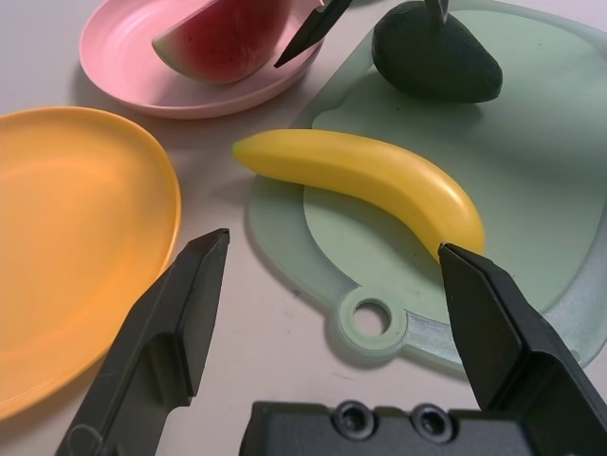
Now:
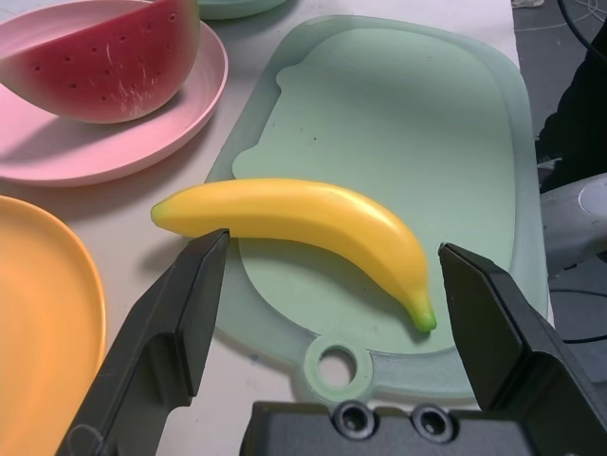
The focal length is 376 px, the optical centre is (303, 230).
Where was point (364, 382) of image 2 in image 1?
[395, 337]
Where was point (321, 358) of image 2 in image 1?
[358, 307]
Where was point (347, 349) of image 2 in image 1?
[385, 304]
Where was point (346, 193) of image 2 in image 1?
[416, 158]
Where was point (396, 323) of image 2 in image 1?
[440, 292]
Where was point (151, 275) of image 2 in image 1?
[222, 204]
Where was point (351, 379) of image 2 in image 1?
[382, 332]
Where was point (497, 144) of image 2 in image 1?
[601, 141]
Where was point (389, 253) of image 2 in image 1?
[446, 221]
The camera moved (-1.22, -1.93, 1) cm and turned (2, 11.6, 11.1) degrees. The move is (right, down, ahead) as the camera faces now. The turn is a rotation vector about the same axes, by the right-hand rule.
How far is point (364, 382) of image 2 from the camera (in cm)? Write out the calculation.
Same point in image 1: (395, 337)
Lens distortion: small
With the camera's turn undone = (395, 337) rotated by (-2, -11.6, -11.1) degrees = (338, 335)
Shift in y = 335 - 382 = -47 px
Pixels from centre = 335 - 230 = 105 px
Depth = (focal length · move down - pixels from centre · move ahead) / shift = (376 · (-1.93) - 105 · 1) / (-47) = (-725.68 - 105) / (-47) = -830.68 / (-47) = 17.7 cm
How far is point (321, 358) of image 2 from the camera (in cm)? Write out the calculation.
Same point in image 1: (358, 307)
Lens distortion: small
With the camera's turn undone = (358, 307) rotated by (-2, -11.6, -11.1) degrees = (297, 315)
Shift in y = 315 - 358 = -43 px
Pixels from centre = 315 - 230 = 85 px
Depth = (focal length · move down - pixels from centre · move ahead) / shift = (376 · (-1.93) - 85 · 1) / (-43) = (-725.68 - 85) / (-43) = -810.68 / (-43) = 18.9 cm
